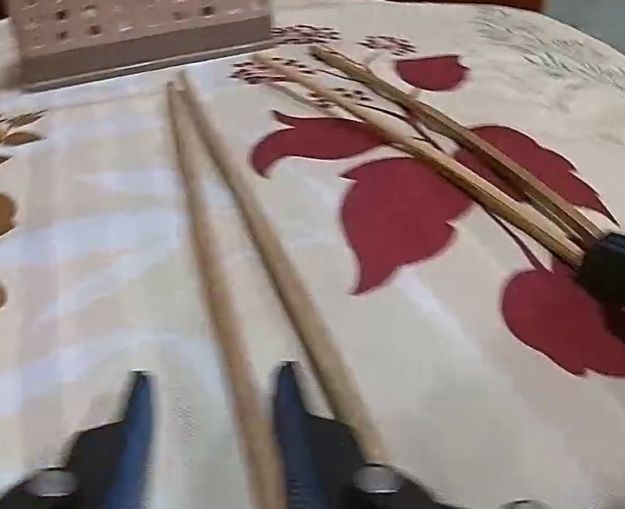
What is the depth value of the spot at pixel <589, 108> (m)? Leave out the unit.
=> 0.308
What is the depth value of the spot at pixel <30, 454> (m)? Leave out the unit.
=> 0.107
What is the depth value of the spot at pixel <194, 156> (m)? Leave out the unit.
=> 0.217
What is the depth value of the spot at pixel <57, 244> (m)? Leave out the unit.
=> 0.168
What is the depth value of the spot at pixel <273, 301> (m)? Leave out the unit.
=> 0.155
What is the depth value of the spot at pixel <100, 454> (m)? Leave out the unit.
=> 0.084
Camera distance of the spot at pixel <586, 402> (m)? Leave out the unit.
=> 0.132
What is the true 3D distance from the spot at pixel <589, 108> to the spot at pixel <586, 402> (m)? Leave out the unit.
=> 0.254
